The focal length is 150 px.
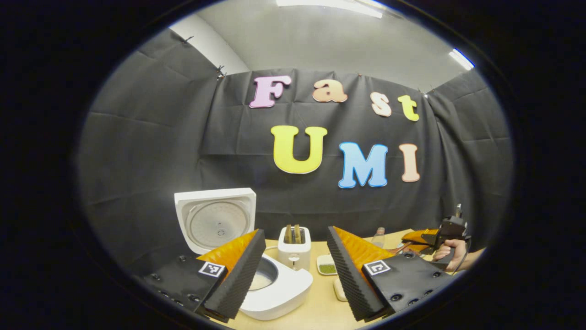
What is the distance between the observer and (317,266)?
532mm

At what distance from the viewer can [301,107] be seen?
0.917m

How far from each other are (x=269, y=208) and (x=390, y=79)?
2933mm

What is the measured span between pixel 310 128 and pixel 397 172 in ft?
2.307

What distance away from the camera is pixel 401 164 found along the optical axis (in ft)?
2.764

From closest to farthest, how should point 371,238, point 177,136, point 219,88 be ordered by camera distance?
point 177,136, point 371,238, point 219,88

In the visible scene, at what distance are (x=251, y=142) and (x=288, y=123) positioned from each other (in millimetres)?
280

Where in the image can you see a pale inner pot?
[264, 278]

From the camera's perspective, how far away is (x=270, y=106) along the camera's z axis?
92.5 centimetres

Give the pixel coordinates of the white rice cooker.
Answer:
(274, 293)

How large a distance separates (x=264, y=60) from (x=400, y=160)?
2.554 m

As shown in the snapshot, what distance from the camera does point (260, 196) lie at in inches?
34.80

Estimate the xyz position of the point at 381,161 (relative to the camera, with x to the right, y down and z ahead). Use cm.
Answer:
(59.4, -3.8, 85.9)

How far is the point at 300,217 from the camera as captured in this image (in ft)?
2.881

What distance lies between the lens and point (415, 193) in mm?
816

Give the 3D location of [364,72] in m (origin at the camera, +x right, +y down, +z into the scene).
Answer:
(1.216, -1.833, 1.777)

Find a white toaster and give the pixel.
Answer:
[295, 250]

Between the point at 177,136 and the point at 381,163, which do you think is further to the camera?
the point at 381,163

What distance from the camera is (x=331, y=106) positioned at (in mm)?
906
